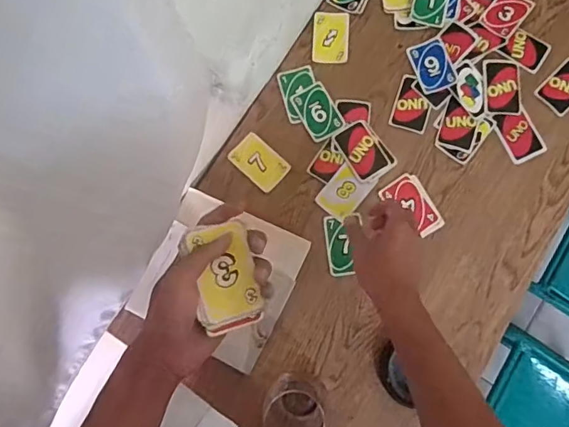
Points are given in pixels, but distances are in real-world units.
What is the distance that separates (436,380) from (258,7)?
44.5cm

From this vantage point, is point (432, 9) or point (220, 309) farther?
point (432, 9)

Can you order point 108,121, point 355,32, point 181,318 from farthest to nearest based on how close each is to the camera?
point 355,32 → point 181,318 → point 108,121

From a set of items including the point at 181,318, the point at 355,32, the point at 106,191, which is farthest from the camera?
the point at 355,32

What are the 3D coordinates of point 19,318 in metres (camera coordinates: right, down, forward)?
(-0.196, 0.077, 0.383)

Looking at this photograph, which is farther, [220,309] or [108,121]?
[220,309]

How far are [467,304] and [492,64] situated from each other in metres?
0.36

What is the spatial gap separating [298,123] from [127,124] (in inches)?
16.06

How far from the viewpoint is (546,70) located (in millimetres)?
704

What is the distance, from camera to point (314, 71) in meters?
0.74

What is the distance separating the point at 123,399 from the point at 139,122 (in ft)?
0.72

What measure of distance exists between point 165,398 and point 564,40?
731 millimetres

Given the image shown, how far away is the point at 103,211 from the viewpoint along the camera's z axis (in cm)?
39.4

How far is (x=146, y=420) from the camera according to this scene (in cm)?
42.0

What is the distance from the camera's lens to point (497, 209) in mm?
690

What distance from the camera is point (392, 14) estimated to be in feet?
2.41

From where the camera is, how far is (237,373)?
2.284 ft

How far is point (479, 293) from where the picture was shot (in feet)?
2.22

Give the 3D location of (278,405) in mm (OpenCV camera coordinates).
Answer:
(-6, 249, 661)

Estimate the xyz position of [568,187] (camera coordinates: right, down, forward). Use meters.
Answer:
(0.409, -0.037, 0.676)

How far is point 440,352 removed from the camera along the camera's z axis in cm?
45.2

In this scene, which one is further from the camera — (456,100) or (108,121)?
(456,100)

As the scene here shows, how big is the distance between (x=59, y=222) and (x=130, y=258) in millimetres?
100
